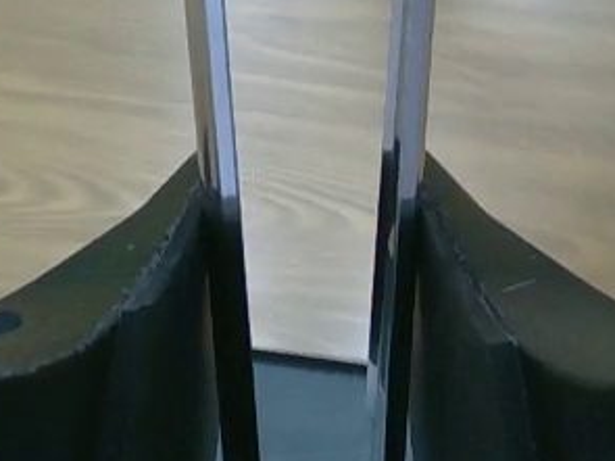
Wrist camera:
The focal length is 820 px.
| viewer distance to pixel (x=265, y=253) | 30.9 centimetres |
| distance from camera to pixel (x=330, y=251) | 30.7 centimetres |
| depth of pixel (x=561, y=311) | 8.0 centimetres |
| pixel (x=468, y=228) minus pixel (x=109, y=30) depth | -15.8 centimetres |
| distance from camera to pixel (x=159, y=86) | 27.3 centimetres |
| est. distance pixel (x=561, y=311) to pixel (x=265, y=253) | 23.2 centimetres |
